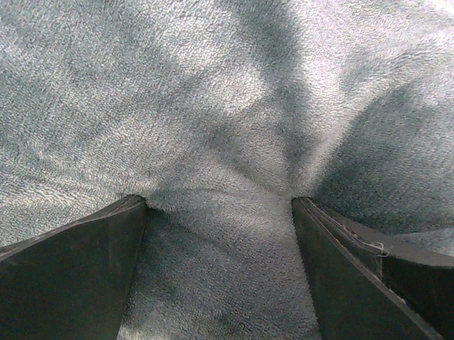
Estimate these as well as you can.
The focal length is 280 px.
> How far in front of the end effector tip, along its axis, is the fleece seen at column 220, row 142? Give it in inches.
0.7
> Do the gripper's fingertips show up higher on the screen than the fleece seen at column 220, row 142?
no
